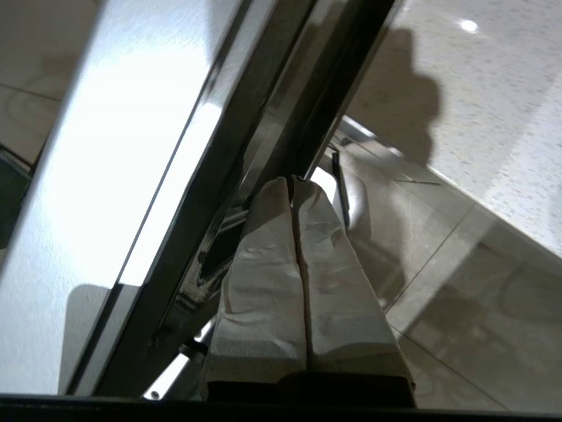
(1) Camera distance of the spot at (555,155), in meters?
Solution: About 0.310 m
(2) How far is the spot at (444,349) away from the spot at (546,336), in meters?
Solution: About 0.261 m
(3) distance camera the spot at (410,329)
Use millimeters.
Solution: About 1179 mm
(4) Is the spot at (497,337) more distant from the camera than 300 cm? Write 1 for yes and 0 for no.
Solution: 0
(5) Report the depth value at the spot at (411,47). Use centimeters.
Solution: About 31.5 cm
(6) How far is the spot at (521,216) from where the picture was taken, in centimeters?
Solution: About 32.0 cm
